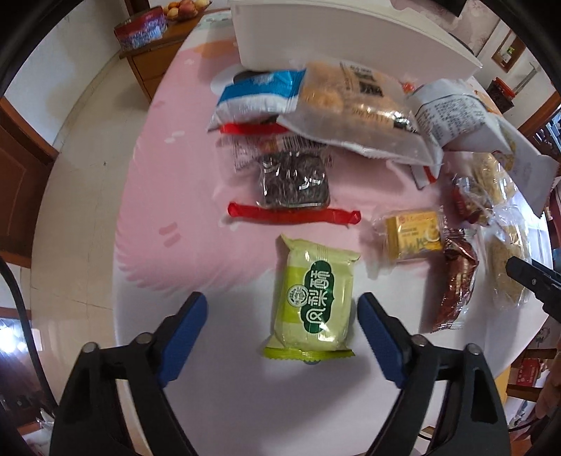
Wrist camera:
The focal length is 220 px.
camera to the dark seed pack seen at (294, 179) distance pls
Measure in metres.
0.124 metres
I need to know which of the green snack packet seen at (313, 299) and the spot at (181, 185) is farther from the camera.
the spot at (181, 185)
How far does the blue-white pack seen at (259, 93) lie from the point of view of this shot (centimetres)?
11.4 centimetres
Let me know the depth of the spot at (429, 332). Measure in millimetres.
119 millimetres
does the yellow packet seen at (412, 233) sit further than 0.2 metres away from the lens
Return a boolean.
false
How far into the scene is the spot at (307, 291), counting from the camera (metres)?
0.110 metres
